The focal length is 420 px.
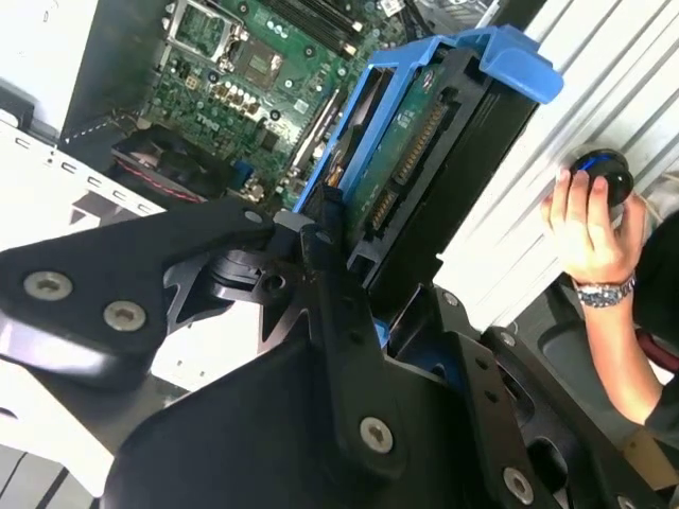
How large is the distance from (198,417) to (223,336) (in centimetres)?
60.8

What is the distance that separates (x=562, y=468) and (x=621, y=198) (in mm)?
449

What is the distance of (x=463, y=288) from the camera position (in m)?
0.574

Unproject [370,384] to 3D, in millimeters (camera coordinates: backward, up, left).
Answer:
(-72, -22, -6)

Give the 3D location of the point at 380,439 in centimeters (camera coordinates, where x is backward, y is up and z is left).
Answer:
(-6.4, -2.9, -0.7)

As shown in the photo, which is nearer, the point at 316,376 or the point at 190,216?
the point at 316,376

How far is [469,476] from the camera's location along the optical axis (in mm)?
69

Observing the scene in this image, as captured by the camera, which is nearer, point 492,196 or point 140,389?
point 140,389

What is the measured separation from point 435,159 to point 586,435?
0.246 ft

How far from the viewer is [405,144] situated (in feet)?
0.390

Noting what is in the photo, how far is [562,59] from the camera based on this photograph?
1.425 feet

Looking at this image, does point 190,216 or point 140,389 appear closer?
point 140,389

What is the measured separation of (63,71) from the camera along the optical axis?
1.029 ft

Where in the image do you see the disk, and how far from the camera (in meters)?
(408,159), 0.118 meters

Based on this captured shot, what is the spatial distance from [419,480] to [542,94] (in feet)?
0.302

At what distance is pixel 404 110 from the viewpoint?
136 millimetres

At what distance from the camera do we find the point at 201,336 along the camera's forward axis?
644 millimetres

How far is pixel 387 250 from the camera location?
0.125 meters
